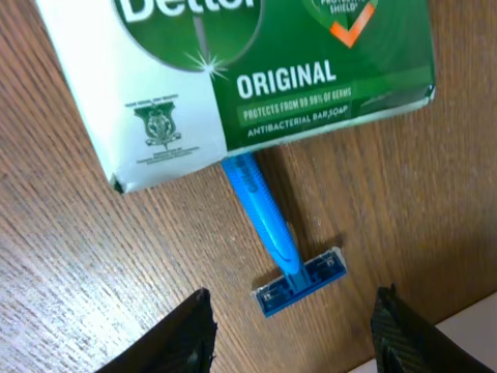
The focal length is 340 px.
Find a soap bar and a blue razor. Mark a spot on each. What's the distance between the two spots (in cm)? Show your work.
Soap bar: at (210, 79), depth ≈ 6.7 cm
Blue razor: at (308, 276), depth ≈ 13.9 cm
Gap across the image ≈ 6.2 cm
Depth gap = 13.9 − 6.7 = 7.2 cm
Total distance = √(gap across the image² + depth gap²) = √(6.2² + 7.2²) = 9.5 cm
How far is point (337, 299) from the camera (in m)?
0.170
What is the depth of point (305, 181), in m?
0.133
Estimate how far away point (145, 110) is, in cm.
6.4
